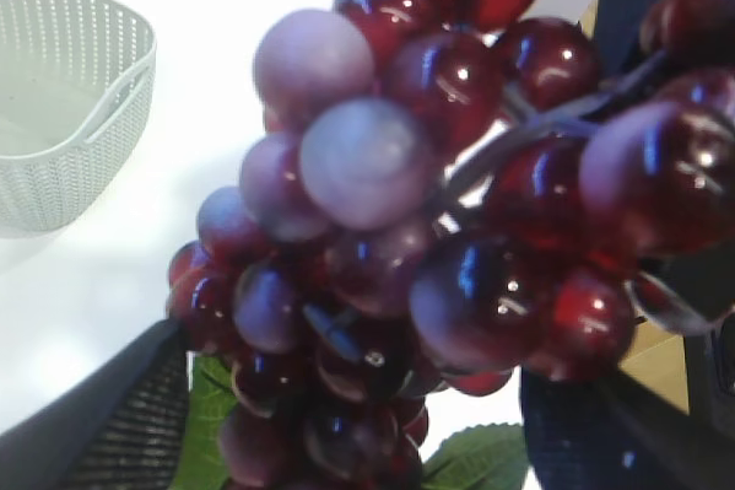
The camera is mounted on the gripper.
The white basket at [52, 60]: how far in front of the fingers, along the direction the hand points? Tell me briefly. Something like 36.4 cm.
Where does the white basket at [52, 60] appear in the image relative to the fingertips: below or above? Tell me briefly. The white basket at [52, 60] appears above the fingertips in the image.
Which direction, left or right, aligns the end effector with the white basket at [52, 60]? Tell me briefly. Left, that's it.
